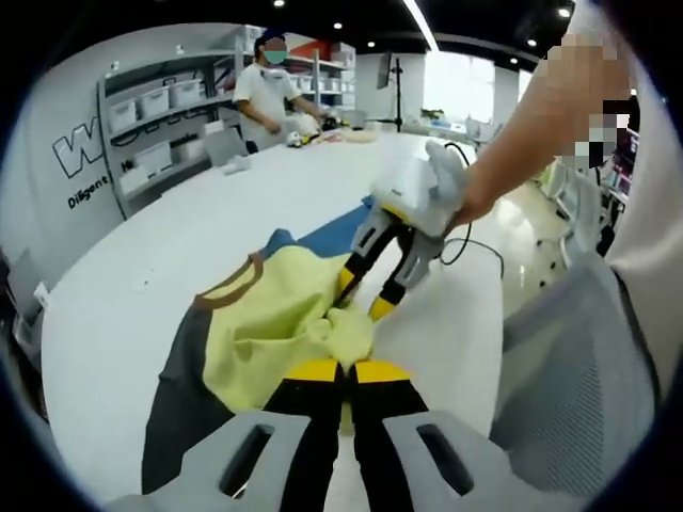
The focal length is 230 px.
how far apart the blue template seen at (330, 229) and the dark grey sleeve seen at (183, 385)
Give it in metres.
0.375 meters.
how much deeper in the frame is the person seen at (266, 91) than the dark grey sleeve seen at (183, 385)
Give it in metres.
0.929 meters.
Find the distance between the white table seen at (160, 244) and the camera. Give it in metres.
0.434 meters.
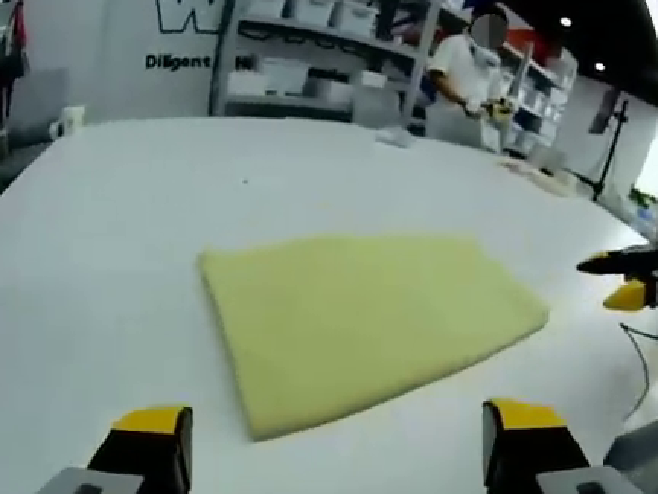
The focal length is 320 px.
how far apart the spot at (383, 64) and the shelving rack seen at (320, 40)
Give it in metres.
0.693 meters.
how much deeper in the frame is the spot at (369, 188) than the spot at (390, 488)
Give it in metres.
0.449 meters.
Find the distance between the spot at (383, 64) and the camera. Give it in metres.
2.808 meters.
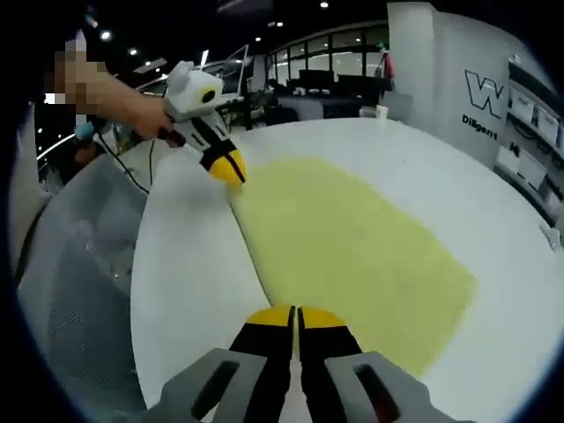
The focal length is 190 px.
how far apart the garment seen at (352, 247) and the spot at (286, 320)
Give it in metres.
0.140 meters.
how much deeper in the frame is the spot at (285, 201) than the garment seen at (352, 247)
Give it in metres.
0.072 meters.
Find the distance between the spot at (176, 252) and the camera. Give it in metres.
0.209 meters.
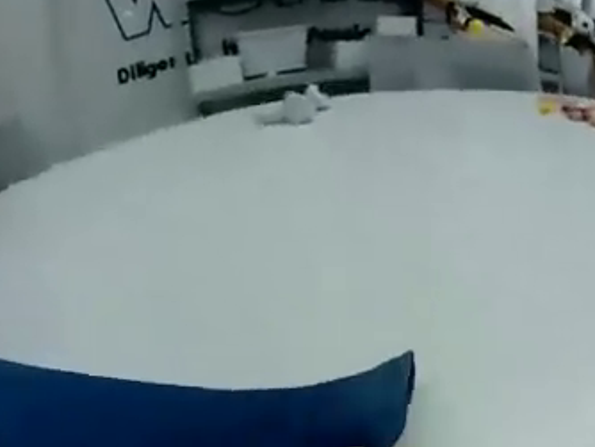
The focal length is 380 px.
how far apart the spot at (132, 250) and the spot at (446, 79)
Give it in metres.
0.993 meters.
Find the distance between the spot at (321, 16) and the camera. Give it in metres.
2.335 meters.
